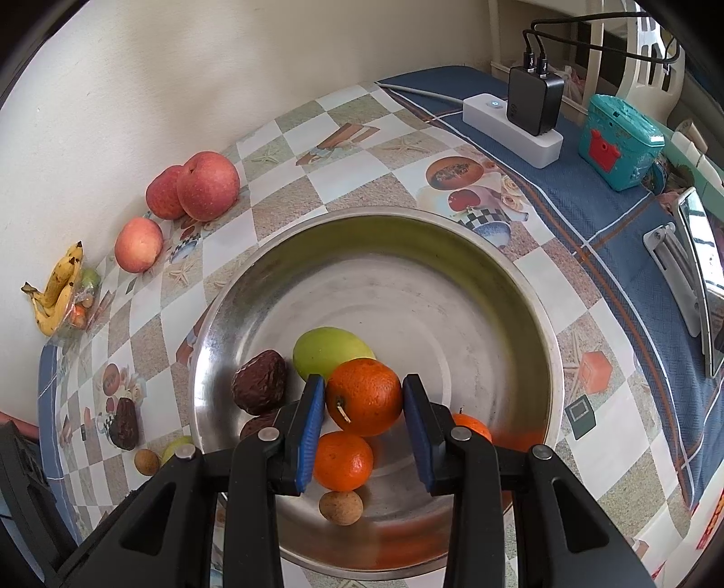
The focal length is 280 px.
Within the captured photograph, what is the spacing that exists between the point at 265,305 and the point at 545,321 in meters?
0.192

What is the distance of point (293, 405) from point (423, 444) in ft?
0.166

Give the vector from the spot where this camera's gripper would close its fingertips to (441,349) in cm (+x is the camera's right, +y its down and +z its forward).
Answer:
(5.1, -1.2, 4.4)

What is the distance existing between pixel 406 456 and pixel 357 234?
0.154 m

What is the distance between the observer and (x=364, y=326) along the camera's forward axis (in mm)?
191

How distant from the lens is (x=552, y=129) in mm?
193

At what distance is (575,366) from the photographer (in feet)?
0.473

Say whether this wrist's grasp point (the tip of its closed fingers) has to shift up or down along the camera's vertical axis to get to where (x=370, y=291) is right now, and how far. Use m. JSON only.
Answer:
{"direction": "up", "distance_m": 0.051}

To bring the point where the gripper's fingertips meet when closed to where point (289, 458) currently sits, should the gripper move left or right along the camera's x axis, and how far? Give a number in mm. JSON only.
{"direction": "left", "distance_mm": 22}

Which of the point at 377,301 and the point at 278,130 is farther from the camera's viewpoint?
the point at 278,130

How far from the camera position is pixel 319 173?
0.256m

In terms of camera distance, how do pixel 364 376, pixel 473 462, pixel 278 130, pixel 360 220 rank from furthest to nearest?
pixel 278 130
pixel 360 220
pixel 364 376
pixel 473 462

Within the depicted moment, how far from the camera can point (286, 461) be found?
71 mm

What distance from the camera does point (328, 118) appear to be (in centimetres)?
30.6

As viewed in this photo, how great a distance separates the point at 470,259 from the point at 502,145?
183mm

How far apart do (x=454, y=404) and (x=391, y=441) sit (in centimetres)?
4.5

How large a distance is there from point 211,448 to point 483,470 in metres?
0.179

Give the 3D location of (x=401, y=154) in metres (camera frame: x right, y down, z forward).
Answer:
(0.039, -0.152, 0.237)

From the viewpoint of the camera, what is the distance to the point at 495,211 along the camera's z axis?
0.196 meters

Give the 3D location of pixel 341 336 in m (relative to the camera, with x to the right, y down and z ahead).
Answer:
(-0.011, 0.014, 0.156)

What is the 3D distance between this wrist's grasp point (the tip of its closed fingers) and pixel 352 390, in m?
0.014

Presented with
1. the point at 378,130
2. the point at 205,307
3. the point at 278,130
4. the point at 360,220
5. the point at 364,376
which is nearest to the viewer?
the point at 364,376

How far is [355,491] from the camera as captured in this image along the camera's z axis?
151 mm

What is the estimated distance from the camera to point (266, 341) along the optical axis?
20.2 cm

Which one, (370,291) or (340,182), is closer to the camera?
(370,291)

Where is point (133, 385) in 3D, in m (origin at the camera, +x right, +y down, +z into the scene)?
(-0.256, 0.084, 0.226)
